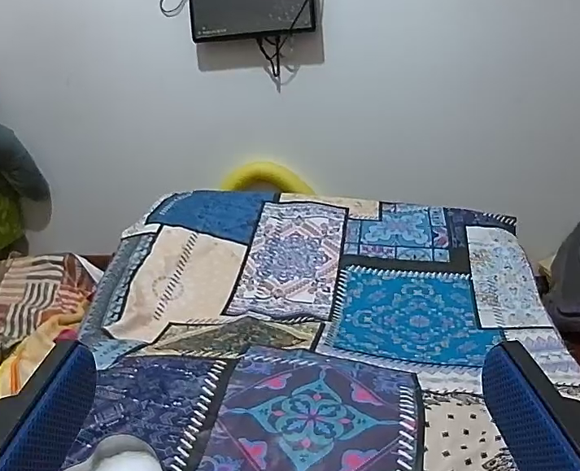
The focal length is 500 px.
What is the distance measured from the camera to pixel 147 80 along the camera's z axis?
5.286ft

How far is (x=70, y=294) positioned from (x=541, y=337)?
1.01 metres

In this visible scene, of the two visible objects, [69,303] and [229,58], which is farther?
[229,58]

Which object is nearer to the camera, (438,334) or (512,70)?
(438,334)

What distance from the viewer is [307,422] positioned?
0.45 metres

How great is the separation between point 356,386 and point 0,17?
1.89 m

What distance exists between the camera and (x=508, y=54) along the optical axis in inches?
55.94

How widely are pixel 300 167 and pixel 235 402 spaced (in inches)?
49.11

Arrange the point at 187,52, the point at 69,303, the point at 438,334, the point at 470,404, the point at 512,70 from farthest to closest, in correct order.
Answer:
the point at 187,52 > the point at 512,70 > the point at 69,303 > the point at 438,334 > the point at 470,404

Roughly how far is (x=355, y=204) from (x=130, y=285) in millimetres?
474

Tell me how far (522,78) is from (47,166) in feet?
5.71

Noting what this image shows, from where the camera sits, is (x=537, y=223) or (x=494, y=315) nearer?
(x=494, y=315)

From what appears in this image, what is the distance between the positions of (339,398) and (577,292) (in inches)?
48.69

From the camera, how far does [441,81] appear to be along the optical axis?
4.885ft

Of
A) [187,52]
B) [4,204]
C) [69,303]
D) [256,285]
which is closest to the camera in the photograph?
[256,285]

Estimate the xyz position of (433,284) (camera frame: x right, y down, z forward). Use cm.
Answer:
(23.7, 8.2, 80.6)

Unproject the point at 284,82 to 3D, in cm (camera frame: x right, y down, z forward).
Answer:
(-1.8, -48.9, 156.1)

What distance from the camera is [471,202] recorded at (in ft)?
5.33

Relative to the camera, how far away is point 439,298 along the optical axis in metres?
0.78

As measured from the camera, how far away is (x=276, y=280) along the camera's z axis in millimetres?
842

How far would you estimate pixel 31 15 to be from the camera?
156.4 centimetres

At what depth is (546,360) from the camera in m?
0.59

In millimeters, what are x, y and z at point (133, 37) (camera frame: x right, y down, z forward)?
(-535, -669, 1561)
